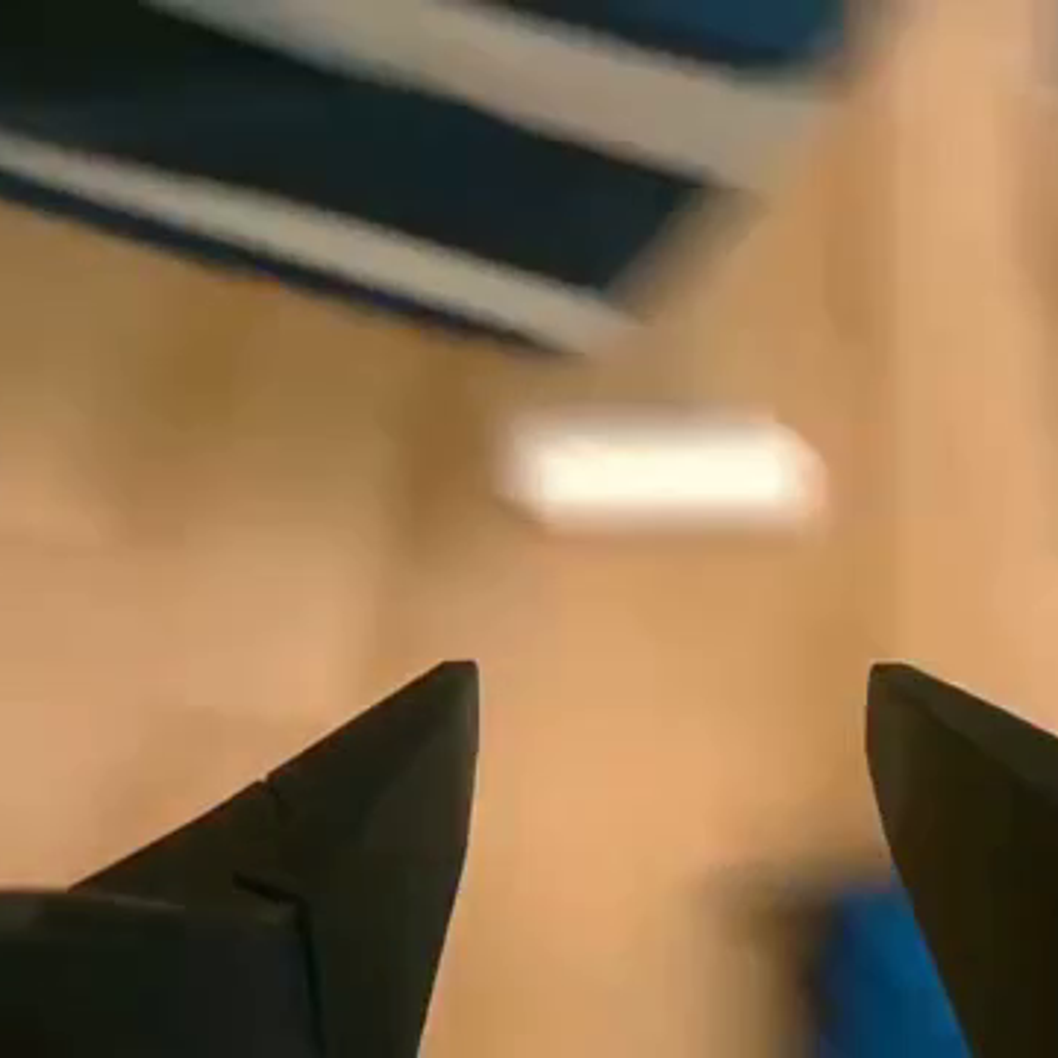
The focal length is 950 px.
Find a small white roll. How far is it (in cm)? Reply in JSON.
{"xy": [612, 471], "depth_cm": 24.2}
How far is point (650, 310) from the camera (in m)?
0.282
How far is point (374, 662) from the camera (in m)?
0.225
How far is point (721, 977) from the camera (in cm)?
22.0
